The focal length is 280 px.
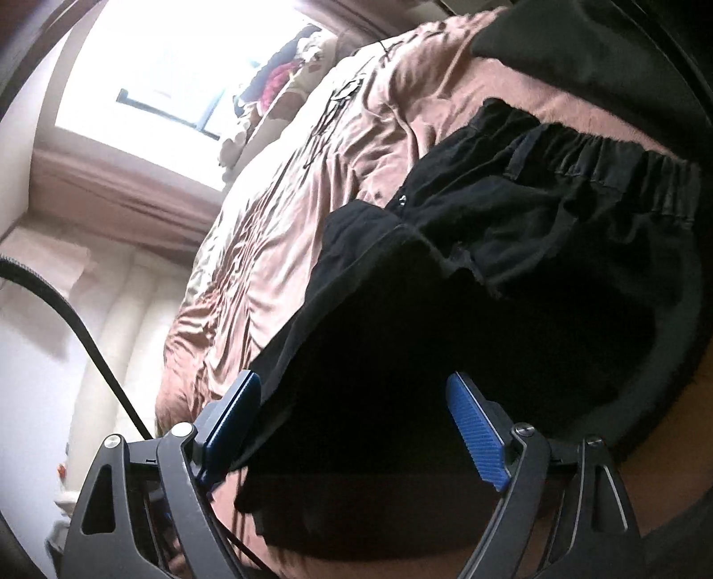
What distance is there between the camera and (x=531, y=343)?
12.7 cm

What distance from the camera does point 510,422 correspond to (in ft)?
0.246

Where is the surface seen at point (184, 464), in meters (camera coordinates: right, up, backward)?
(-0.044, -0.042, -0.056)

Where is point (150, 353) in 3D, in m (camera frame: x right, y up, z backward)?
(-1.087, -0.265, -1.220)

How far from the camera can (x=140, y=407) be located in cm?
100.3

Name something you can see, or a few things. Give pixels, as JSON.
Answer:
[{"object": "black cable", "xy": [89, 346]}, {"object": "bright window", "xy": [168, 67]}, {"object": "bedsheet", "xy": [276, 213]}, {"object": "gathered waistband", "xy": [624, 173]}]

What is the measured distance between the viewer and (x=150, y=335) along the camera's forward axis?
4.204ft

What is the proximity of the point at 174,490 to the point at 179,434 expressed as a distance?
24 mm

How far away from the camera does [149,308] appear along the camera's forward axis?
137.8cm

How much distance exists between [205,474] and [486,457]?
83 millimetres

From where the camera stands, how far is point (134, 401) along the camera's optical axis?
3.277ft

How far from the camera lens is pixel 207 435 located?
70 mm

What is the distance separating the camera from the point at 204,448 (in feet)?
0.215
